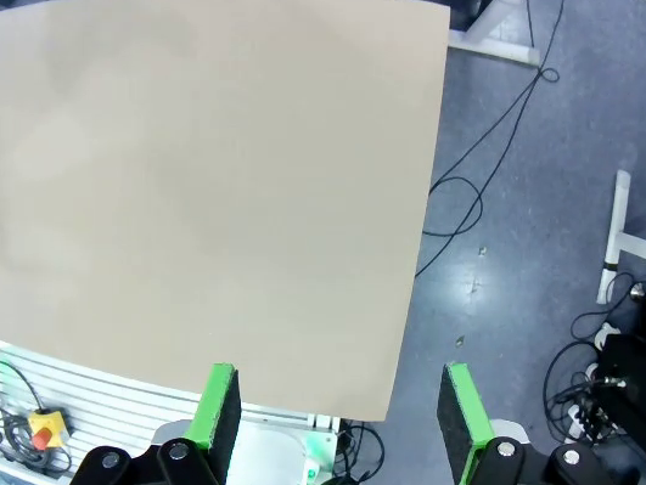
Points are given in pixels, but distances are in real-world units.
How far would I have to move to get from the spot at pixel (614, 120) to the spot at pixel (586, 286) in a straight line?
Around 2.1 feet

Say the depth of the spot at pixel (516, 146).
Around 4.6 feet

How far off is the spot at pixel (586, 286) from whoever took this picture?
Around 4.7 feet

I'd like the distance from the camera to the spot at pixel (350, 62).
Around 1.8 feet

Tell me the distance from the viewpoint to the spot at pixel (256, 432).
Around 2.5 feet

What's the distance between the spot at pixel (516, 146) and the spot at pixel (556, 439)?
Around 4.0 feet

